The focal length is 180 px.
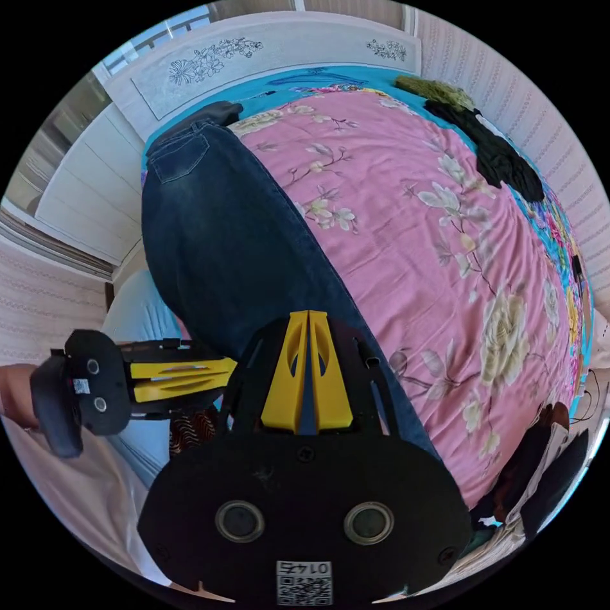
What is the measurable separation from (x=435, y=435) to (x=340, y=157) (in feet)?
1.510

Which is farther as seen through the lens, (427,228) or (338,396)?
(427,228)

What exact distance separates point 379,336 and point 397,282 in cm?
7.4

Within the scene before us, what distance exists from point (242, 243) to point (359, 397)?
0.689 feet

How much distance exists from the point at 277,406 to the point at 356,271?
0.189 m

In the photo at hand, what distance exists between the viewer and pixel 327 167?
0.811 feet

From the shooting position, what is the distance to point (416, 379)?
0.614 feet

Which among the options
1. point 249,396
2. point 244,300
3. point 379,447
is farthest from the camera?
point 244,300

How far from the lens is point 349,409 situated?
0.060m

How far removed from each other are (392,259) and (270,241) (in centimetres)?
15.9

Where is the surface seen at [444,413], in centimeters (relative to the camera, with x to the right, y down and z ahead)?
(19.2, 14.7, 17.3)

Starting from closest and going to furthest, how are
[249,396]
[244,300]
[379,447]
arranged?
[379,447], [249,396], [244,300]

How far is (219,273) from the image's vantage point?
205mm

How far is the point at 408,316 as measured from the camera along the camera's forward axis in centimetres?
20.4

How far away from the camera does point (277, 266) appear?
0.204 meters

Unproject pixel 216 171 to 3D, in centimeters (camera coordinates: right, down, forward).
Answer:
(-15.0, -22.7, 23.4)

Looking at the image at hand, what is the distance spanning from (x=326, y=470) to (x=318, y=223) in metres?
0.245

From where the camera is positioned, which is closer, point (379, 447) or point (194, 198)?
point (379, 447)

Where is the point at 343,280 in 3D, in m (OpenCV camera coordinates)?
(0.046, -0.029, 0.212)

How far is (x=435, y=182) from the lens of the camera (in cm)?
24.2

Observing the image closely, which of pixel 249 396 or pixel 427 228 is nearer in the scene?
pixel 249 396

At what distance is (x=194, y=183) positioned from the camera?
0.759 ft

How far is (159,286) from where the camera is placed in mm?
224
